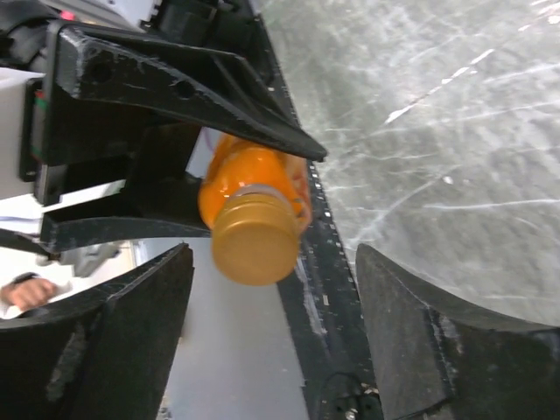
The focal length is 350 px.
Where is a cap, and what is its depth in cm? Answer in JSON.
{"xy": [255, 234], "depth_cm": 14.2}
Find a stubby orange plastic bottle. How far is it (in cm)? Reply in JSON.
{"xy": [254, 197], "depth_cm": 15.1}
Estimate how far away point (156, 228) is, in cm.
18.6
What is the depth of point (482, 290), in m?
0.290
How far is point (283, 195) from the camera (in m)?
0.165
